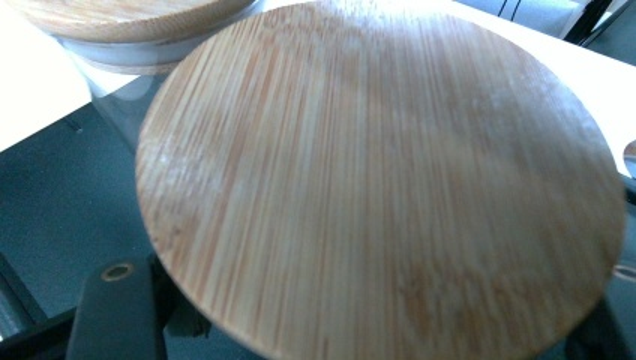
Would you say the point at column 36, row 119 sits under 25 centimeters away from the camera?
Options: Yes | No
Yes
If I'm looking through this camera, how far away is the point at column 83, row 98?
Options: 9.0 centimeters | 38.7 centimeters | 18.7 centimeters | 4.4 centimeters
18.7 centimeters
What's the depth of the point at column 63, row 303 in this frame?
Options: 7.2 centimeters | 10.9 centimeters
10.9 centimeters
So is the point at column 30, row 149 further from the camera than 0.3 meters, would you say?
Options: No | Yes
No
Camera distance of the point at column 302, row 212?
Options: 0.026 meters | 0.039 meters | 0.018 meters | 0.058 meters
0.039 meters
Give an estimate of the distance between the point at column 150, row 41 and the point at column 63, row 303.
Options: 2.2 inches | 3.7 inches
3.7 inches
